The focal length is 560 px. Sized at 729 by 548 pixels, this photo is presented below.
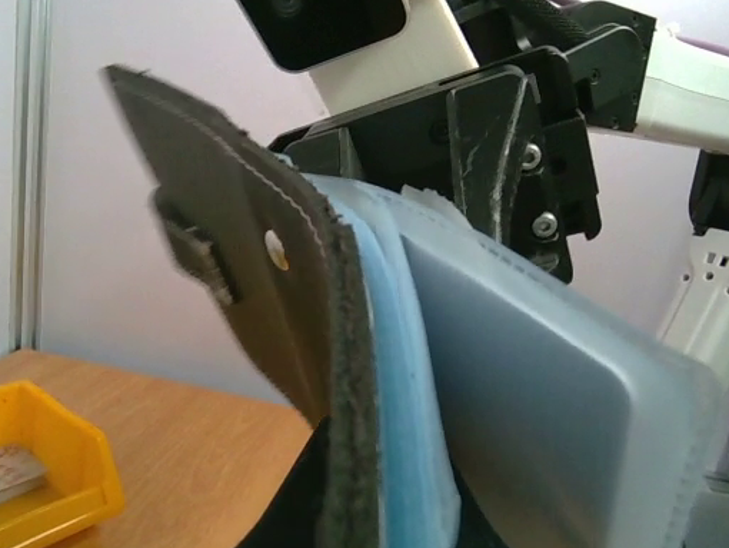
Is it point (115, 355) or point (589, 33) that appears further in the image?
point (115, 355)

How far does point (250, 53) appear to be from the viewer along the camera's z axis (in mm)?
705

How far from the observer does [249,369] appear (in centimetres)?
78.5

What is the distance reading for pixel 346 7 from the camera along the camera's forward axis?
0.149m

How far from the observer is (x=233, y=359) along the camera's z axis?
2.583 ft

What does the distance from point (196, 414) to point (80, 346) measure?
25.8cm

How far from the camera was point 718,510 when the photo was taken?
64.6 centimetres

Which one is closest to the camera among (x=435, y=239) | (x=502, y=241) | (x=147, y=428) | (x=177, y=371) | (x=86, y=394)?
(x=435, y=239)

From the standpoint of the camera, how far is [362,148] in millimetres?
165

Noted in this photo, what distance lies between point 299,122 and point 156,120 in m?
0.629

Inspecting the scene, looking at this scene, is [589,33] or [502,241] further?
[589,33]

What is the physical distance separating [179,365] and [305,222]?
2.560ft

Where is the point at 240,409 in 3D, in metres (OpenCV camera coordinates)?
(-0.159, 0.175, 0.731)

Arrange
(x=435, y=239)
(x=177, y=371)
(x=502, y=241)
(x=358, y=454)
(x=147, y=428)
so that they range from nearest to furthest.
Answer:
(x=358, y=454) < (x=435, y=239) < (x=502, y=241) < (x=147, y=428) < (x=177, y=371)

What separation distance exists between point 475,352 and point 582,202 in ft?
0.386

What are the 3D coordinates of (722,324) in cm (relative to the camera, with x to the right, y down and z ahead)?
(25.3, 3.5, 39.1)

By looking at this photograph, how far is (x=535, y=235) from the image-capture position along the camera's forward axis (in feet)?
0.519

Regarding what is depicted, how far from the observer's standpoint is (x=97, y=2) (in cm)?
73.0

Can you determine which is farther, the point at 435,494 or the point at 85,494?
the point at 85,494

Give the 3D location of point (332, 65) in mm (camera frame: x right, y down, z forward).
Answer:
(-9, -62, 163)

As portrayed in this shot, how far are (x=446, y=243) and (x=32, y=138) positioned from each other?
2.810 ft

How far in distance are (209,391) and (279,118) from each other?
377 millimetres

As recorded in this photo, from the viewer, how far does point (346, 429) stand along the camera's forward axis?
0.063 meters
